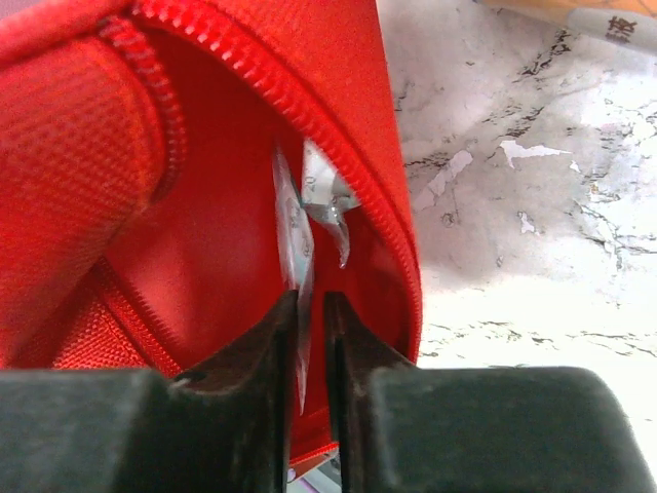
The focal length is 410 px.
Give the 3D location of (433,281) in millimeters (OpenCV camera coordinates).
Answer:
(46, 15, 182)

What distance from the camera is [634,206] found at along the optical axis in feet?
0.38

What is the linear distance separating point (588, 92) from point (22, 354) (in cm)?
15.5

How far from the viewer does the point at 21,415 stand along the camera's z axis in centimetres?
3.2

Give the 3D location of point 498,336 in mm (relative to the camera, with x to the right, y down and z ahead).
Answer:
(71, 37, 171)

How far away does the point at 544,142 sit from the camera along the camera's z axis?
12.5 cm

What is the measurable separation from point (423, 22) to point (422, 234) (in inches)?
3.18

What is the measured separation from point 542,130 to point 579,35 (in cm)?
2.7

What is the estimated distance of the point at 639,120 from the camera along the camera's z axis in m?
0.11

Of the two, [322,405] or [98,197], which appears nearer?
[98,197]

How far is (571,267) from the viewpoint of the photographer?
0.450ft

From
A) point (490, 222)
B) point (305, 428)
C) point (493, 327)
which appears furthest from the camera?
point (493, 327)

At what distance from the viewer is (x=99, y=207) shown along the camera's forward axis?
0.07 m

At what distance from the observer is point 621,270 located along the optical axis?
12.7 cm

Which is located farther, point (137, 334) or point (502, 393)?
point (137, 334)

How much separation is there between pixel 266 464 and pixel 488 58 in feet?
0.42

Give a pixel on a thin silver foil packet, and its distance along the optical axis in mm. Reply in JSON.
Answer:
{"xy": [294, 220], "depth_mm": 121}

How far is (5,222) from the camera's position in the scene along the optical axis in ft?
0.20
